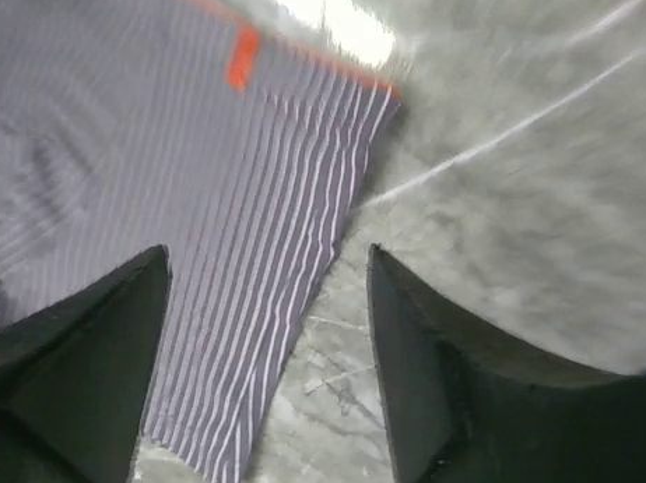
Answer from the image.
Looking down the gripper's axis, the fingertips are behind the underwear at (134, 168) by 4.9 inches.
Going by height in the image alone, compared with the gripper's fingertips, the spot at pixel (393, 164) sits higher.
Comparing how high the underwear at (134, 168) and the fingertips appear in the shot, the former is higher.
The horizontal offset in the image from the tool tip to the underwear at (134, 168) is 3.1 inches left.
